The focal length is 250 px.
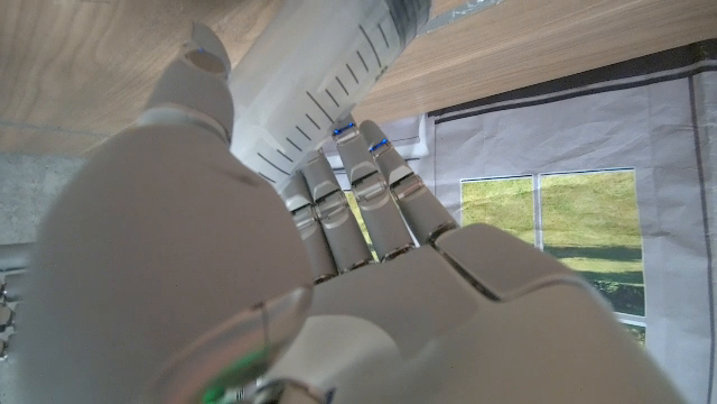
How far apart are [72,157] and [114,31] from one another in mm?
565

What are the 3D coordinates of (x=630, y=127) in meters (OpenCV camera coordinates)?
(0.400, -0.106, 0.362)

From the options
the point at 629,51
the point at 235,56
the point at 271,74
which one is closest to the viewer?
the point at 271,74

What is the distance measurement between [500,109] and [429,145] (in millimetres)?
130

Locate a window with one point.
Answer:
(560,226)

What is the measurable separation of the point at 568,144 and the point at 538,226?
12.6 centimetres

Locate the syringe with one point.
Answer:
(326, 72)

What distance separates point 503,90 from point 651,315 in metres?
0.360

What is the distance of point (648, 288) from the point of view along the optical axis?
1.118 ft

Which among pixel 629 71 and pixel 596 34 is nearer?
pixel 596 34

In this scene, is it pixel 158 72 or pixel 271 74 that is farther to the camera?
pixel 158 72

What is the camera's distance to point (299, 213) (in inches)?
4.95

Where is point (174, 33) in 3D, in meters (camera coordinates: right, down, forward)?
(-0.159, -0.143, 0.223)

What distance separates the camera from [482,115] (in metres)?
0.455

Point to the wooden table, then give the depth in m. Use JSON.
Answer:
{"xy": [91, 67], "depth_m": 0.262}

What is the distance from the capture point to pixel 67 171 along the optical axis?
581 mm

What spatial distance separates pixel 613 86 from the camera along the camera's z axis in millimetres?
371

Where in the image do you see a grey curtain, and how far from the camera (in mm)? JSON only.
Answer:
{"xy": [560, 125], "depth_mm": 400}

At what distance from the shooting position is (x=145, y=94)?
12.89 inches

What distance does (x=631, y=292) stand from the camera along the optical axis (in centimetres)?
34.9

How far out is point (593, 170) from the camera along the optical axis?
0.379 metres
